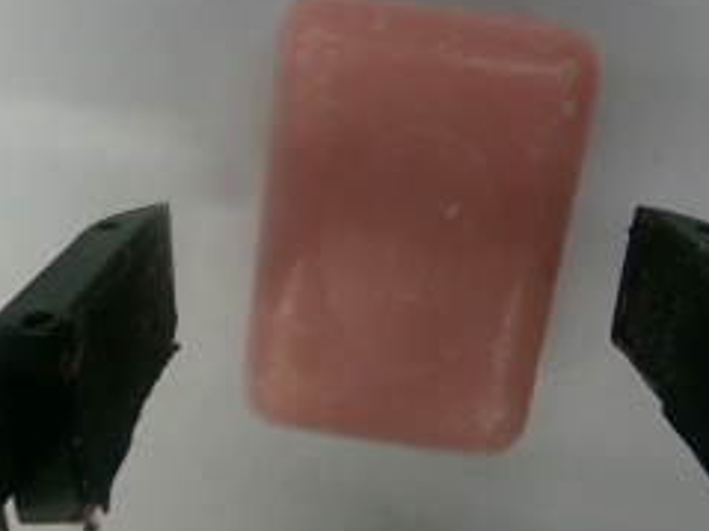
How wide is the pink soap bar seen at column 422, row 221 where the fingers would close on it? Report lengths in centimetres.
roughly 5.0 centimetres
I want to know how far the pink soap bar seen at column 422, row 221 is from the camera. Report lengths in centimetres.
roughly 10.5 centimetres
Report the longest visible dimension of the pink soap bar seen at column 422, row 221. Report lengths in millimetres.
roughly 75 millimetres
